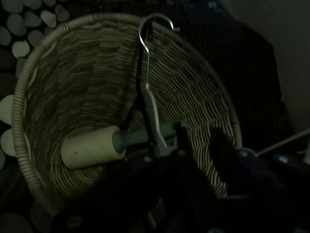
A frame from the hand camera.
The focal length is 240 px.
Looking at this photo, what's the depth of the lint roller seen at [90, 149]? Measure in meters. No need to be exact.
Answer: 0.42 m
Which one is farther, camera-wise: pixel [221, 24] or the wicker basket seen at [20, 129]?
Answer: pixel [221, 24]
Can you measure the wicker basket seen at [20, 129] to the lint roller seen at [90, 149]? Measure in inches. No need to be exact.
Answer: 9 in
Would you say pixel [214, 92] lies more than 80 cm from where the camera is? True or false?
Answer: false
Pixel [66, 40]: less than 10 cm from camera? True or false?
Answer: false
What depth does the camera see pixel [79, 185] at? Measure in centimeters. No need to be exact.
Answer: 45 cm
